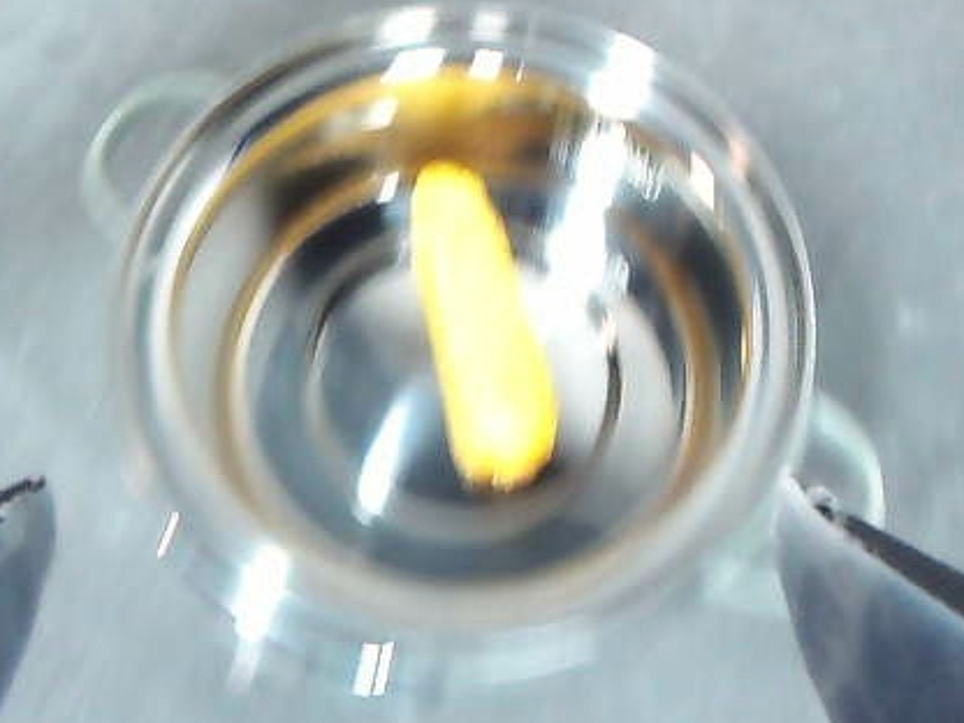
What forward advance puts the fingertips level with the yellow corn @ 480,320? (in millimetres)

The yellow corn @ 480,320: 245mm.

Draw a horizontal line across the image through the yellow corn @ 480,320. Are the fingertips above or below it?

The fingertips appear below the yellow corn @ 480,320 in the image.

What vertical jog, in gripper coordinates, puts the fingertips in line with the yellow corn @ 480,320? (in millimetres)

It's 74mm down in the gripper's frame.

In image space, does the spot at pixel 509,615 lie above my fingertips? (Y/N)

N.

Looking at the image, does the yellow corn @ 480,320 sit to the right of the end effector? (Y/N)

Y

